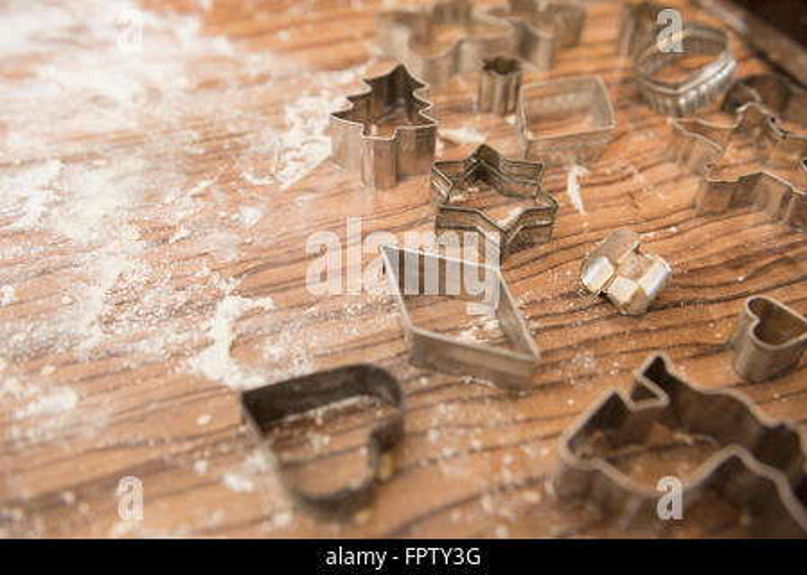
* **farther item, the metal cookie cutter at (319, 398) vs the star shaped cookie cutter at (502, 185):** The star shaped cookie cutter
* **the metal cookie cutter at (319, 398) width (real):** 5 centimetres
